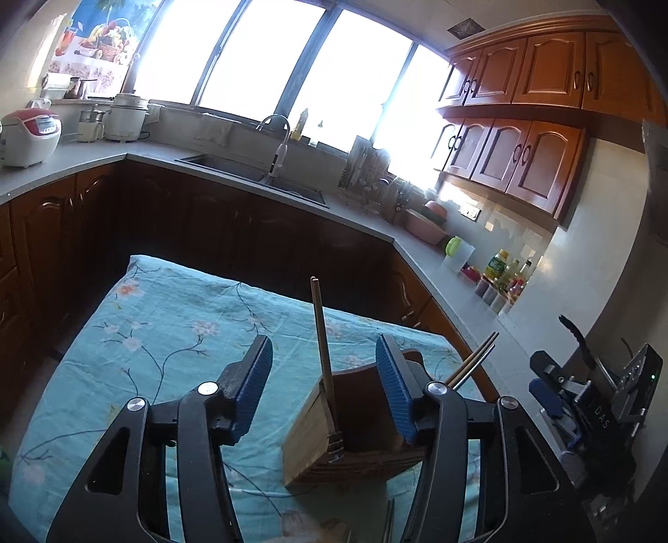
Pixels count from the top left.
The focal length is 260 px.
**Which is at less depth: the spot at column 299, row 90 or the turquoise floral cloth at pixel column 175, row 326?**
The turquoise floral cloth at pixel column 175, row 326 is closest.

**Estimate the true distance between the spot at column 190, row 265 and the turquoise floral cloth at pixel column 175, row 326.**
About 0.96 m.

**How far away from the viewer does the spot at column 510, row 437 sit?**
Close to 0.05 m.

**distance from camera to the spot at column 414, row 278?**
It's 0.98 m away.

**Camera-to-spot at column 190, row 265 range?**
Somewhere near 1.19 m.

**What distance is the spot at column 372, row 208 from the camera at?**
Maybe 1.54 m.

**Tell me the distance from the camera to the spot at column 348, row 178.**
About 1.42 m from the camera.

